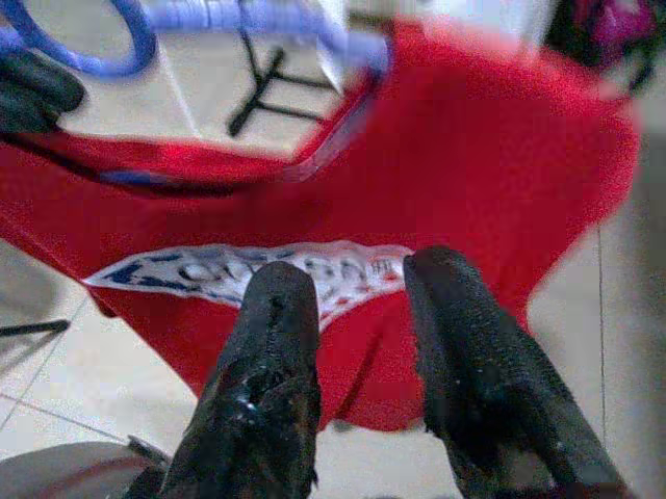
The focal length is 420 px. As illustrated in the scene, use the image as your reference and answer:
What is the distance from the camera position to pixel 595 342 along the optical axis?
0.853 metres

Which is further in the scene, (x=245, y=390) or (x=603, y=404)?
(x=603, y=404)

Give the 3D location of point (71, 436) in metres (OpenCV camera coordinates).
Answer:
(-0.505, 0.368, 0.790)

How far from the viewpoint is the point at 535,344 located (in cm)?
6.6

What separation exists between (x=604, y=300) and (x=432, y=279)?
3.234 ft

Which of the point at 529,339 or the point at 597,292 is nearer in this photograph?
the point at 529,339

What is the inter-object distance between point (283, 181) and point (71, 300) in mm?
950

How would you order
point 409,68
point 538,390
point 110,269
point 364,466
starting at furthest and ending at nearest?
point 364,466 → point 110,269 → point 409,68 → point 538,390

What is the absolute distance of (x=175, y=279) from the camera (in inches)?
11.10

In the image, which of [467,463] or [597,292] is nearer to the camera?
[467,463]

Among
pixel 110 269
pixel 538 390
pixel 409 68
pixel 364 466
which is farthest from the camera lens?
pixel 364 466

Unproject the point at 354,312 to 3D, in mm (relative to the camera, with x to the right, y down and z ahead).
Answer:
(14, 57, 343)

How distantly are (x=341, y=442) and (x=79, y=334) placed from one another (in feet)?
1.983

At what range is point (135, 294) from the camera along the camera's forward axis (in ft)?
0.947

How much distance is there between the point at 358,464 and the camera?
0.754 metres

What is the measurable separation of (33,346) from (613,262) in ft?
4.181

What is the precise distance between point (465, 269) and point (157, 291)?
25.8cm

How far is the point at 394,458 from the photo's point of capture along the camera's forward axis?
29.80 inches

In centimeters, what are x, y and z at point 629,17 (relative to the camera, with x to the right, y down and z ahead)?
(72.8, -56.2, 106.0)

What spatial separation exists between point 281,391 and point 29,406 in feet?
3.328

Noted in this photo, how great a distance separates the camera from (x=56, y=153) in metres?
0.201

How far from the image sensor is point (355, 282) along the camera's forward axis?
1.004 ft

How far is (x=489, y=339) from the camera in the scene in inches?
2.53
